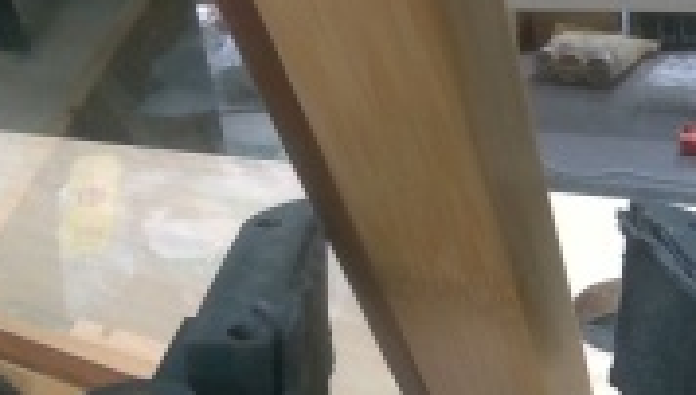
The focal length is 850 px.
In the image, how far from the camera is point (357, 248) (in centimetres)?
9.5

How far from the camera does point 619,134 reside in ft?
5.591

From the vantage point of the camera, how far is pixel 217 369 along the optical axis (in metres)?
0.073

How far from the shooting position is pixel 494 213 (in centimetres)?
8.2

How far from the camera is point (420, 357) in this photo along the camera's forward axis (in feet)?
0.348

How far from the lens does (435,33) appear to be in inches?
2.85

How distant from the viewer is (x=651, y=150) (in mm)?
1632
